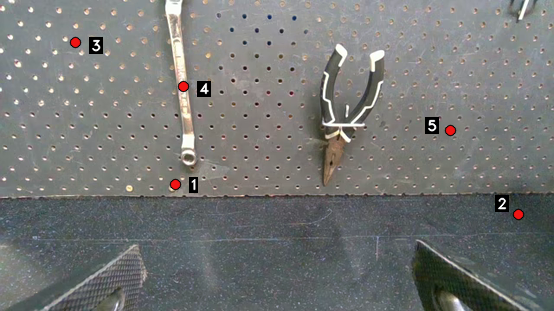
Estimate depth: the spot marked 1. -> About 34.7 cm
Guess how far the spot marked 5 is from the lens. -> About 34.1 cm
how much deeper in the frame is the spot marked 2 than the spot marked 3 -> About 5.8 cm
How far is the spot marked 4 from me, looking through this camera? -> About 29.9 cm
